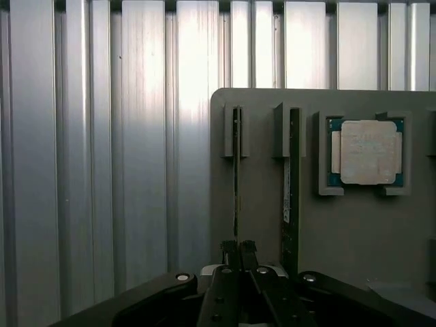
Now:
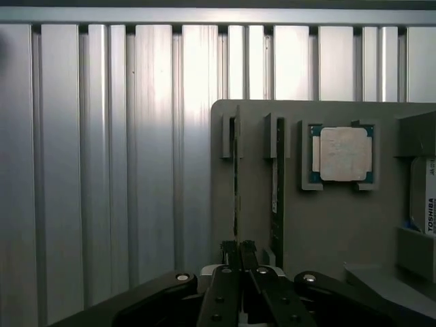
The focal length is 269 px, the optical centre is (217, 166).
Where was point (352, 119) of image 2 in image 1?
[378, 111]
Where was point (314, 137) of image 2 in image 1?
[333, 132]
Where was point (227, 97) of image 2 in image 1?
[229, 86]
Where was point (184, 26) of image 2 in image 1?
[179, 2]
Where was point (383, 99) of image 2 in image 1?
[413, 88]
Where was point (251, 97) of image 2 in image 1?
[257, 86]
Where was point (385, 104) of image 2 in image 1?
[416, 93]
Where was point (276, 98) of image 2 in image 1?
[287, 87]
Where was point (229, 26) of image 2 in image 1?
[232, 3]
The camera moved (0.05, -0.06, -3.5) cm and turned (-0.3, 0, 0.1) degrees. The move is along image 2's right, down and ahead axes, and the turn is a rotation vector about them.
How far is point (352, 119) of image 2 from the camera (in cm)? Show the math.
In image 1: (378, 111)
Lens distortion: small
With the camera's turn undone = (378, 111) rotated by (0.3, 0, -0.1) degrees = (378, 109)
Shift in x = 378 - 352 = 26 px
Pixels from centre = 378 - 217 = 161 px
Depth = (focal length · move right - pixels from centre · move ahead) / shift = (269 · 0.05 - 161 · (-3.5)) / 26 = (13.45 - (-563.5)) / 26 = 576.95 / 26 = 22.2 cm
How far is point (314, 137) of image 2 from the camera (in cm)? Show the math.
In image 1: (333, 132)
Lens distortion: small
With the camera's turn undone = (333, 132) rotated by (0.3, 0, -0.1) degrees = (333, 130)
Shift in x = 333 - 314 = 19 px
Pixels from centre = 333 - 217 = 116 px
Depth = (focal length · move right - pixels from centre · move ahead) / shift = (269 · 0.05 - 116 · (-3.5)) / 19 = (13.45 - (-406)) / 19 = 419.45 / 19 = 22.1 cm
